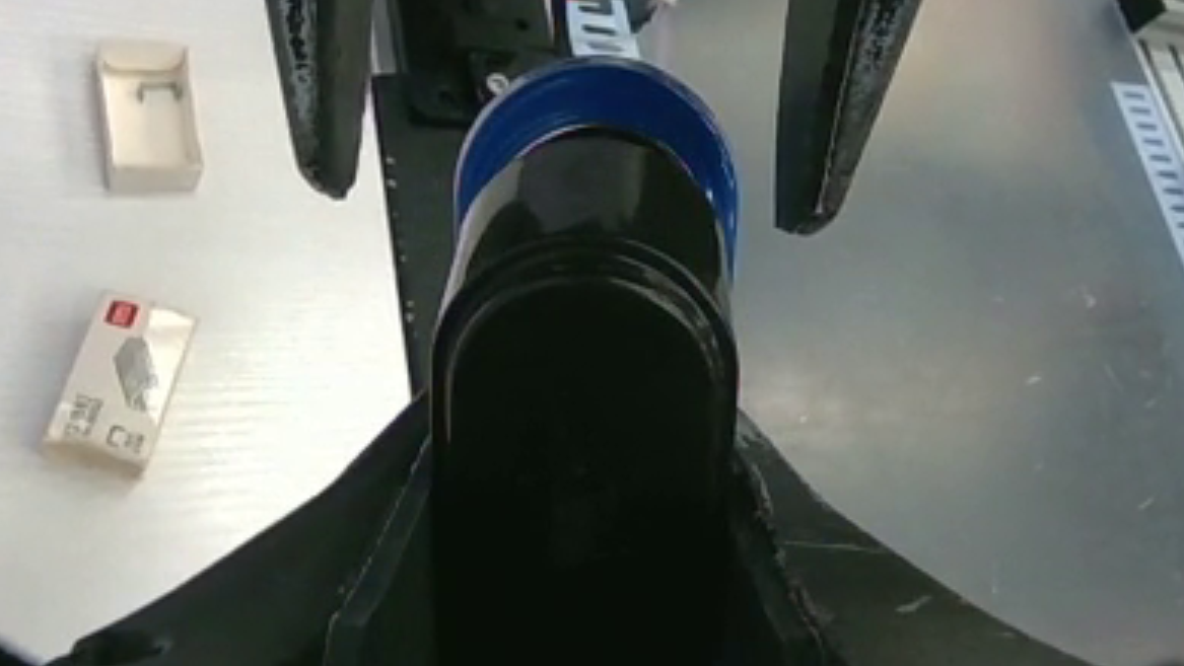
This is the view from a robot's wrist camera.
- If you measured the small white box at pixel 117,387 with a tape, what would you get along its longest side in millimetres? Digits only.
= 51
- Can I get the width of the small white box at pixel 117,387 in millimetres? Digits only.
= 31
